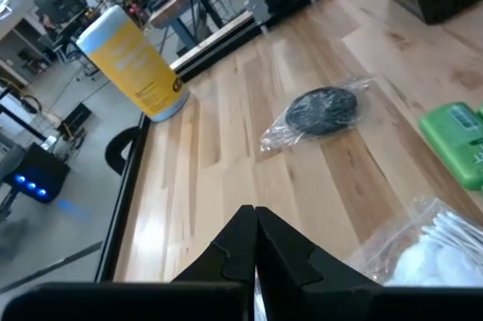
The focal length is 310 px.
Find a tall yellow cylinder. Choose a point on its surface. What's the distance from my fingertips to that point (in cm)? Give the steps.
Where the fingertips would meet: at (255, 226), depth ≈ 11.0 cm
Tall yellow cylinder: at (112, 42), depth ≈ 53.9 cm
Ahead = object depth − fingertip depth = 53.9 − 11.0 = 42.9 cm
Right of the fingertips ≈ -21.2 cm
Down from the fingertips ≈ -25.1 cm
Straight-line distance = √(ahead² + right² + down²) = √(42.9² + (-21.2)² + (-25.1)²) = 54.0 cm
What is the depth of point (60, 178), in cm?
345.6
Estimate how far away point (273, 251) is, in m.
0.076
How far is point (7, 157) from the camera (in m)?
3.402
